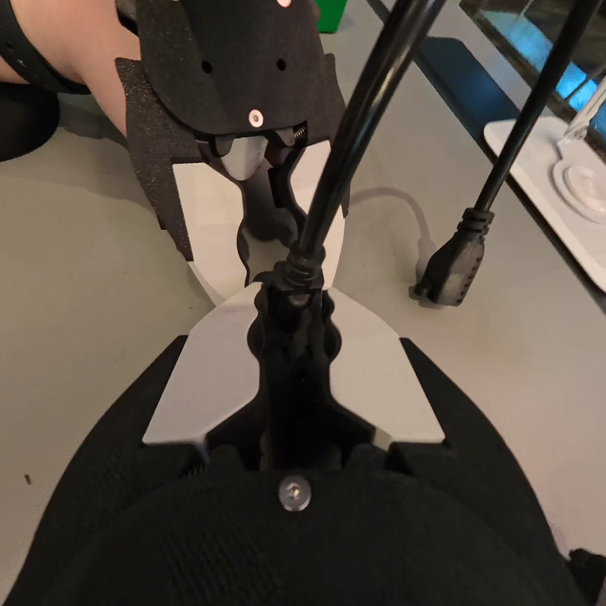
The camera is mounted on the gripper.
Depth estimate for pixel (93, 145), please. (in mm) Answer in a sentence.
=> In this image, the depth of pixel (93, 145) is roughly 188 mm.
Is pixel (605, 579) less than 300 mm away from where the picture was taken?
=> Yep
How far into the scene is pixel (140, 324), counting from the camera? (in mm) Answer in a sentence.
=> The camera sees pixel (140, 324) at a depth of 153 mm.
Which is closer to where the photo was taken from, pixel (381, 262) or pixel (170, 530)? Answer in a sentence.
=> Comparing pixel (381, 262) and pixel (170, 530), the smaller distance from the camera belongs to pixel (170, 530).
